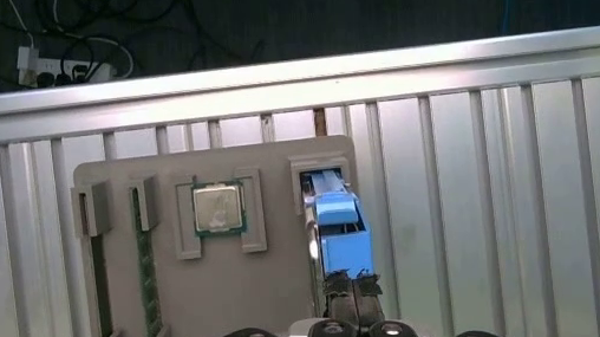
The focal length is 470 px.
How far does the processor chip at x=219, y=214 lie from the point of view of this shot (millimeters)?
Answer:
That's 330 mm.
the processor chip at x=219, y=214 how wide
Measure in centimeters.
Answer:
Around 3.4 cm across.
